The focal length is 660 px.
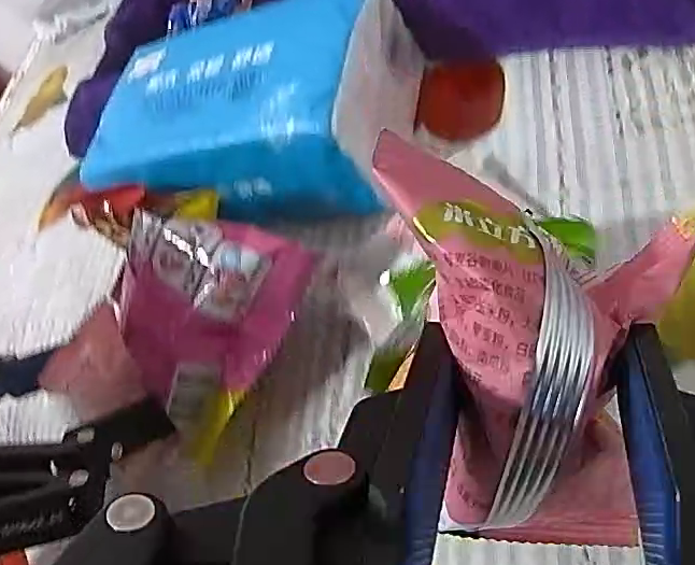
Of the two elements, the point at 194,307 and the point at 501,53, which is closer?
the point at 194,307

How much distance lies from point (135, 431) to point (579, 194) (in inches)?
7.59

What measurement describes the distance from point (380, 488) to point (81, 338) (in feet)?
0.781

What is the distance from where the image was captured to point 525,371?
110 millimetres

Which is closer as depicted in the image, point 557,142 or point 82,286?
point 557,142

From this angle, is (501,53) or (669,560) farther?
(501,53)

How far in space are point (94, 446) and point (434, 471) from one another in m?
0.178

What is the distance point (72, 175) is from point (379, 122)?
0.258 meters

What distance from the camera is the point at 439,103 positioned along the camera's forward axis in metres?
0.286

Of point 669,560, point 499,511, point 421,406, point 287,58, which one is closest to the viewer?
point 669,560

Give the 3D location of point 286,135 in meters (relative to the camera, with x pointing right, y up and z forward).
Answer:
(-0.024, 0.053, 0.242)

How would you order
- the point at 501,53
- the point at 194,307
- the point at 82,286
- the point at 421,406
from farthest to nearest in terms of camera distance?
the point at 82,286, the point at 501,53, the point at 194,307, the point at 421,406

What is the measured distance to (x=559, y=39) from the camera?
261 millimetres

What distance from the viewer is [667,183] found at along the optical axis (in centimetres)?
21.3

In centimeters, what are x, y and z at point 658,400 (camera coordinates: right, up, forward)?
(4.3, -1.8, 8.7)

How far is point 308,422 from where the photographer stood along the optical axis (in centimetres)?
24.3

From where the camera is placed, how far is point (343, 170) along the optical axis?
25.1cm

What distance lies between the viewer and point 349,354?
0.814 ft

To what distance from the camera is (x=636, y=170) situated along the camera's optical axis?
0.222 m

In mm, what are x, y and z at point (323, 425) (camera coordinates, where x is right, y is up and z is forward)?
(-10, -52, 239)

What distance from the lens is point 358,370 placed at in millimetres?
243

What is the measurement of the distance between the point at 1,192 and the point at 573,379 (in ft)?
1.655
